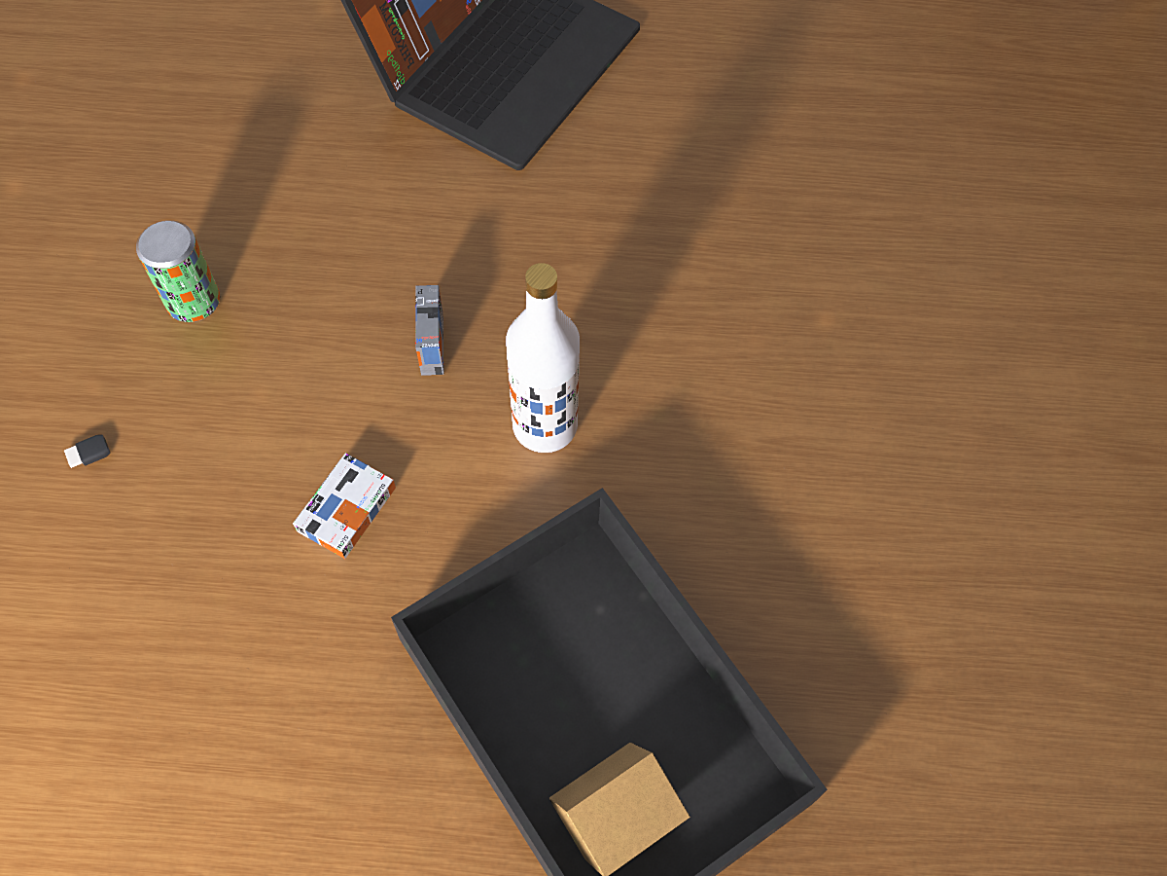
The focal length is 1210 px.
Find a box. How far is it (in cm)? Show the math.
Pixel: (619, 808)
Opposite edges: (574, 839), (665, 777)
Span in the image = sqrt((665 - 574)**2 + (839 - 777)**2) = 110 px
Physical span ~ 10.3 cm
Depth = focal length * physical span / span in the image = 1210 * 10.3 / 110 = 113.3 cm
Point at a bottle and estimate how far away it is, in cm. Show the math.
Pixel: (543, 367)
Opposite edges: (508, 357), (579, 357)
Span in the image = 579 - 508 = 71 px
Physical span ~ 7.2 cm
Depth = focal length * physical span / span in the image = 1210 * 7.2 / 71 = 122.7 cm
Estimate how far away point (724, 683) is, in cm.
125.0
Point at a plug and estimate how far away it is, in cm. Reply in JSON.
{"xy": [88, 451], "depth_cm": 137.5}
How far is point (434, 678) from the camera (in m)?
1.20
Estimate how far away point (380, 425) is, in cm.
141.1
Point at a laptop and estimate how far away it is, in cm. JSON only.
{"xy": [491, 63], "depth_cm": 164.8}
